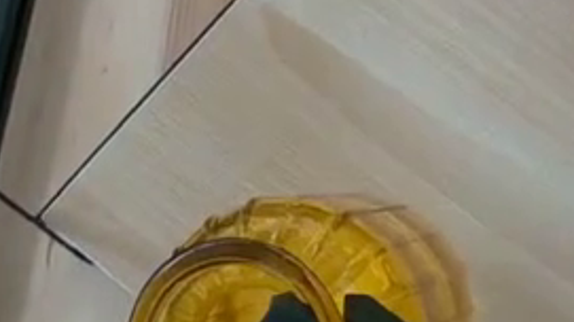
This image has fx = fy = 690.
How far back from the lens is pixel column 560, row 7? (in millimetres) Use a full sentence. Pixel column 560, row 7 lies at roughly 250 mm from the camera.
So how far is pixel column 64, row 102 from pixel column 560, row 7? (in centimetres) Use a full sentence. The 3D distance between pixel column 64, row 102 and pixel column 560, row 7 comes to 20.3 cm.
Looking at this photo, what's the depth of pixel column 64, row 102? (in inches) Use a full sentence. From the lens, pixel column 64, row 102 is about 11.8 in away.
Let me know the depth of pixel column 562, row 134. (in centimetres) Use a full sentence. Pixel column 562, row 134 appears at a camera distance of 23.2 cm.
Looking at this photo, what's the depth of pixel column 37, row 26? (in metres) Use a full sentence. The estimated depth of pixel column 37, row 26 from the camera is 0.315 m.
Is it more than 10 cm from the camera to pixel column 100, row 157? yes
